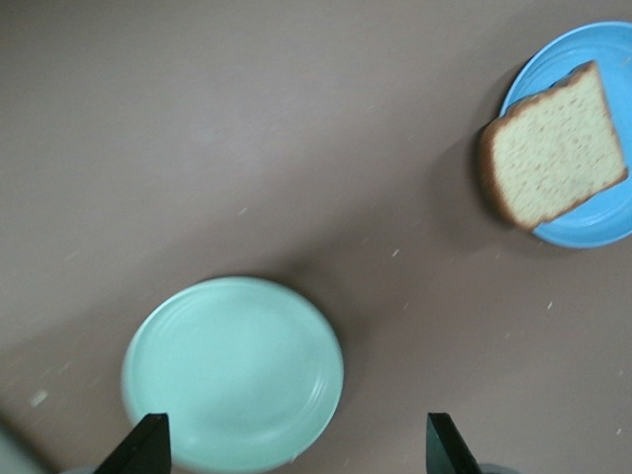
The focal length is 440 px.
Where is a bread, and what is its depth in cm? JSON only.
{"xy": [550, 153], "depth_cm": 37.9}
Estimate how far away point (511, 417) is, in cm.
48.3
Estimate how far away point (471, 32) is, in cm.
38.6
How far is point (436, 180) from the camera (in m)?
0.41
